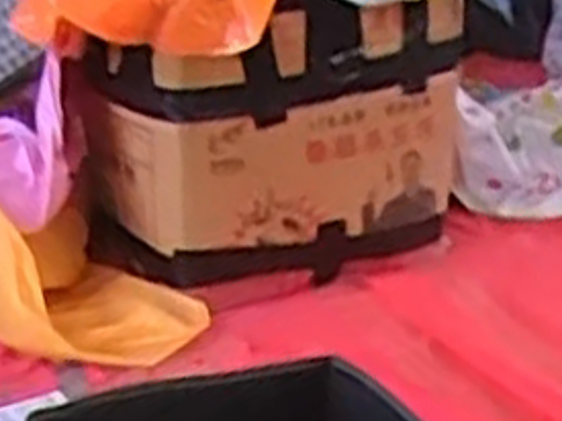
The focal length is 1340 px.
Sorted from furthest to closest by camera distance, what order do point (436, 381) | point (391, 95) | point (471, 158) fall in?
point (471, 158)
point (391, 95)
point (436, 381)

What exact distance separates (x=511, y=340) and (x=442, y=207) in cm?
29.2

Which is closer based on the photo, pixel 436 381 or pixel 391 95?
pixel 436 381

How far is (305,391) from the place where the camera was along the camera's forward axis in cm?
118.3

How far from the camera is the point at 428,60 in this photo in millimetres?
1755

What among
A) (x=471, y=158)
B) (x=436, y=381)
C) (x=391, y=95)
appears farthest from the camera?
(x=471, y=158)

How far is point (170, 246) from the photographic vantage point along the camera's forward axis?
5.488 ft

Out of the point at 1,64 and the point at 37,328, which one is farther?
the point at 1,64

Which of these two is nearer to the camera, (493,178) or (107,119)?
(107,119)

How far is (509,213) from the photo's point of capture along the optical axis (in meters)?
1.96

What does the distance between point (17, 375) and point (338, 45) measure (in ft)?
1.83

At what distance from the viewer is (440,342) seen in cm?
158.6

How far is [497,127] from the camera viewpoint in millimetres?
2032

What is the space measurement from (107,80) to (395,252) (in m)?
0.46

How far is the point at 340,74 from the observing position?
1669 millimetres

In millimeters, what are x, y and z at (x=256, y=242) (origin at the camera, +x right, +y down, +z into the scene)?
(-31, 40, 1678)

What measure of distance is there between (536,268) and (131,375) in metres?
0.57

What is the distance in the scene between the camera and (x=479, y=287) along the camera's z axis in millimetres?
1763

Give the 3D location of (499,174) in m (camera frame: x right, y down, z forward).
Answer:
(0.320, -0.053, 1.992)

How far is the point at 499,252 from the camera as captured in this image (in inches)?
72.94

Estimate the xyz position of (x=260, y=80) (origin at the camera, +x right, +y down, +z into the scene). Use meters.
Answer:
(-0.025, -0.157, 1.618)

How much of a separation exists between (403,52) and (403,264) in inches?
11.06

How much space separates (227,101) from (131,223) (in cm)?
20.3
